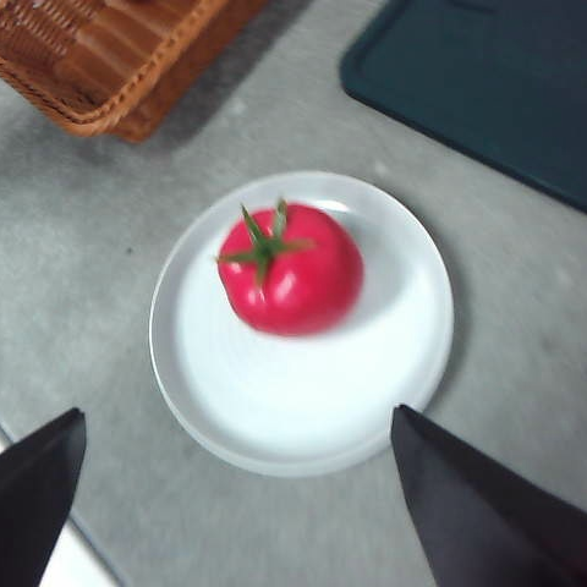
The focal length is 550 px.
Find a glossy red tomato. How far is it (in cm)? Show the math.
Location: (290, 263)
Opposite edges: (221, 252), (359, 287)
Size in the image = √((359 − 221)² + (287 − 252)²) = 142 px
Physical size ≈ 7.9 cm
Depth = focal length × physical size ÷ size in the image = 550 × 7.9 ÷ 142 = 30.6 cm
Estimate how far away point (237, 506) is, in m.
0.322
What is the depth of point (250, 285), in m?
0.296
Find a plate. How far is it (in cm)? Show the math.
Location: (281, 406)
Opposite edges: (190, 433), (410, 214)
Size in the image = √((410 − 190)² + (433 − 214)²) = 310 px
Physical size ≈ 18.5 cm
Depth = focal length × physical size ÷ size in the image = 550 × 18.5 ÷ 310 = 32.8 cm
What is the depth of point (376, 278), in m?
0.336
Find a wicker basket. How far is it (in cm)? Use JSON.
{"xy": [104, 66], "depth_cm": 47.4}
